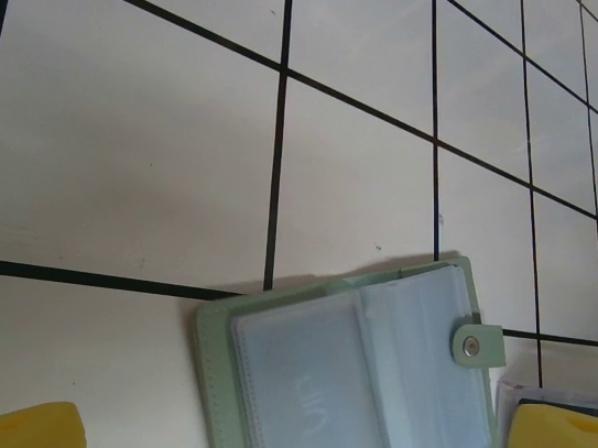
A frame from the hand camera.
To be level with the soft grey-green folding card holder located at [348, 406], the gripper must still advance 0.06 metres.
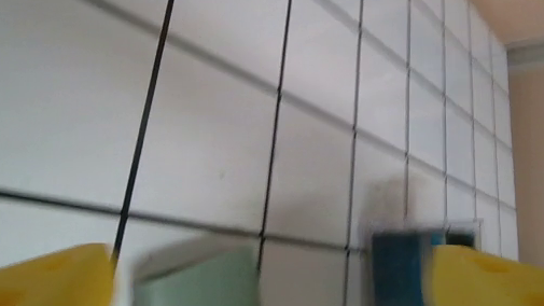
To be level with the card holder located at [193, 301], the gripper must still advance 0.08 metres.
